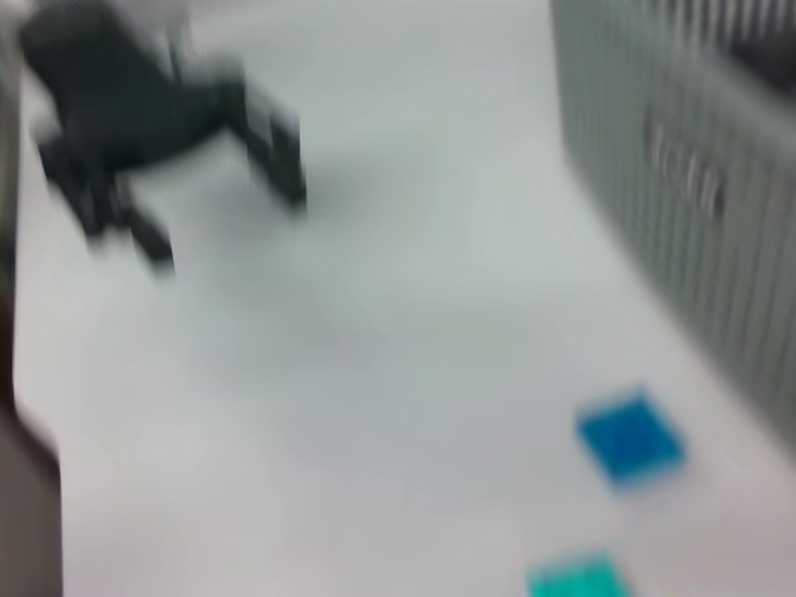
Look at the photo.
**Question:** What's the grasp width for the blue block at column 626, row 437?
**Answer:** approx. 0.032 metres

